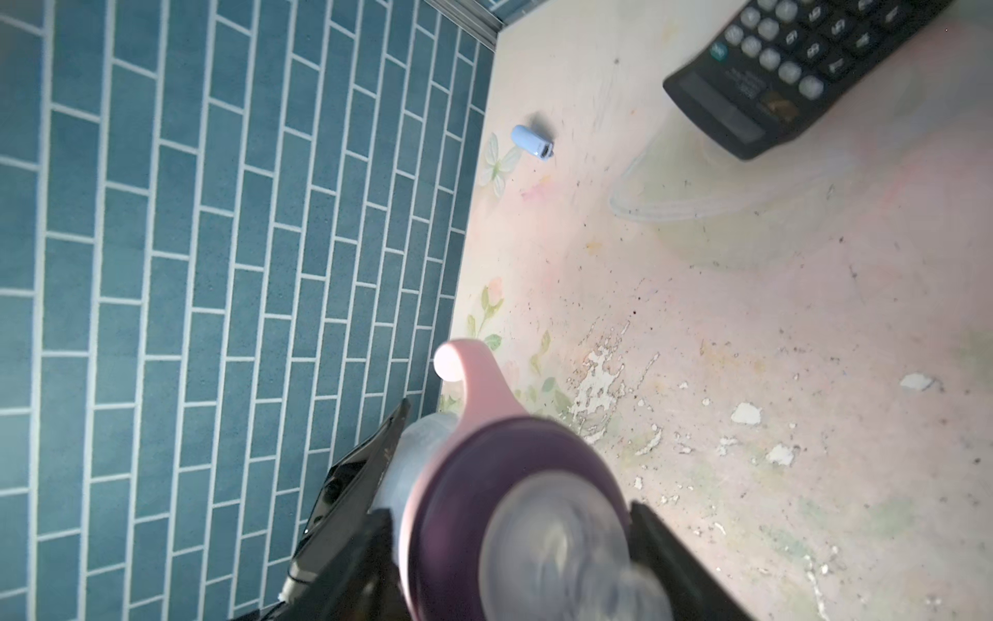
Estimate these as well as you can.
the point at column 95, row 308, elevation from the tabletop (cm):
44.4
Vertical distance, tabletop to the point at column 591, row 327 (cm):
0.0
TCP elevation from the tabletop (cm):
28.9
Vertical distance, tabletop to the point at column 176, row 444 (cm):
36.3
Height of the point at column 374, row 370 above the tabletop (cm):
10.4
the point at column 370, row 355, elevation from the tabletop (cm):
11.5
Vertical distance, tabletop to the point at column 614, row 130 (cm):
0.0
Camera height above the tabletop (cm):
35.6
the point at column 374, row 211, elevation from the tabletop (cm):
14.5
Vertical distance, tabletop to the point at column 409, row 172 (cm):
9.7
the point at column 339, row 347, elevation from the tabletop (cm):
16.9
